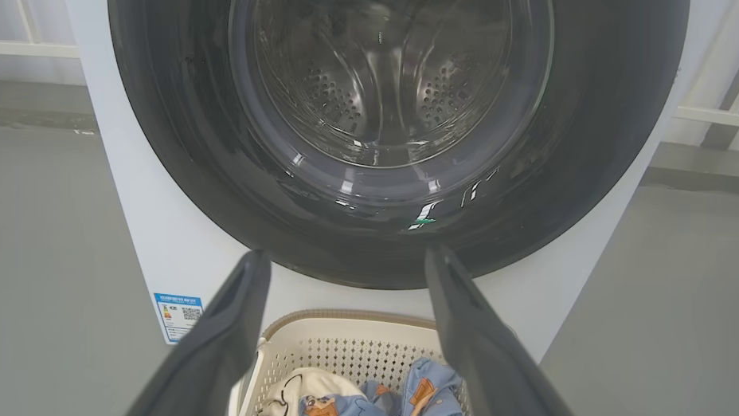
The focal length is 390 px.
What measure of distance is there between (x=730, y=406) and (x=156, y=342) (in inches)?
35.37

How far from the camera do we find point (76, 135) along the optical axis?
110.0 cm

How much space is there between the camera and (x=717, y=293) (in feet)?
2.710

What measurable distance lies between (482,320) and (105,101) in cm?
43.7

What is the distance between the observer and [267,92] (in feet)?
1.309

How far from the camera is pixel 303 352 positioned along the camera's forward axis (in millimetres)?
556

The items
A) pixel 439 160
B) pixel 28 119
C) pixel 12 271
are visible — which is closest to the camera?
pixel 439 160

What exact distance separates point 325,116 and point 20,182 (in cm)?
92.9

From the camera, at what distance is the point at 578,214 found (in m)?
0.389

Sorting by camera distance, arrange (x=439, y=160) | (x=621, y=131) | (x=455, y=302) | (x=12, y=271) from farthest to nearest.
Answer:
(x=12, y=271) → (x=439, y=160) → (x=621, y=131) → (x=455, y=302)

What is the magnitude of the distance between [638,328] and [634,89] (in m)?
0.582

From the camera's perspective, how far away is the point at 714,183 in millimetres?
1231

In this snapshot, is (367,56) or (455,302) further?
(367,56)

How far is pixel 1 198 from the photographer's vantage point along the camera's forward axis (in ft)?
2.816

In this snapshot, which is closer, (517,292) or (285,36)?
(285,36)

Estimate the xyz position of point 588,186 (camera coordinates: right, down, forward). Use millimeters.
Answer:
(205, -20, 374)

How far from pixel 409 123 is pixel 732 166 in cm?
137.6

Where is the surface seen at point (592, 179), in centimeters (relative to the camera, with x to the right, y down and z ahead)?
(20.7, -2.6, 37.1)

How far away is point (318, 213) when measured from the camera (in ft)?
1.404

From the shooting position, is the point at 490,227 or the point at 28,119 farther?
the point at 28,119

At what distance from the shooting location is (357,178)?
458 millimetres

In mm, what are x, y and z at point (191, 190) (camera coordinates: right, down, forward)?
(-184, -18, 401)

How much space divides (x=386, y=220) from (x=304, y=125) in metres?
0.137
